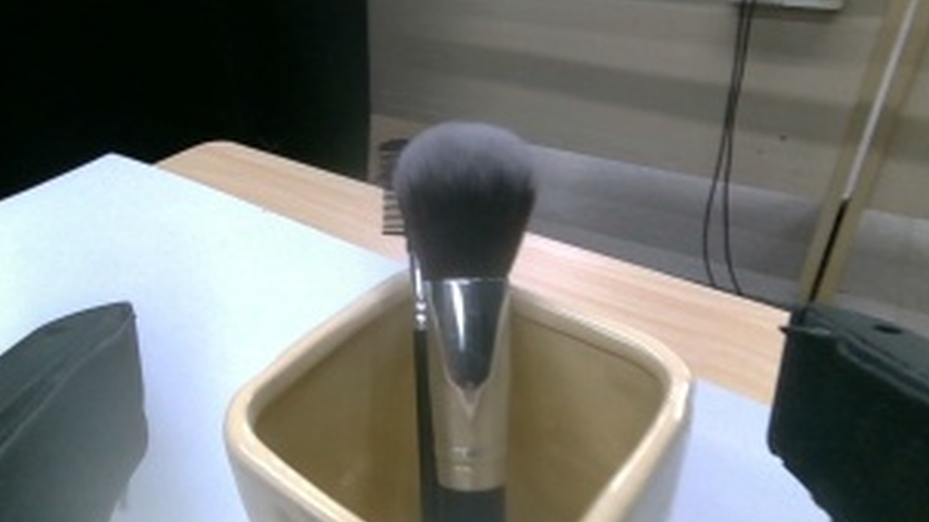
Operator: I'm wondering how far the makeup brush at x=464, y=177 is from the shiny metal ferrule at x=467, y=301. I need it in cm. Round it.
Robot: 3cm
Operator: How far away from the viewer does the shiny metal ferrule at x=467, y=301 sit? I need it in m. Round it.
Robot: 0.16m
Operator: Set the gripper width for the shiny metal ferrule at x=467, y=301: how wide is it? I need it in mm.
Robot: 19mm
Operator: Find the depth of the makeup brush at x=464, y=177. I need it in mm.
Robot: 156mm
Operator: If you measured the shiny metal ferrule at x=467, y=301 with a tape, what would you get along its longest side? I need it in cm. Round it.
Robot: 5cm
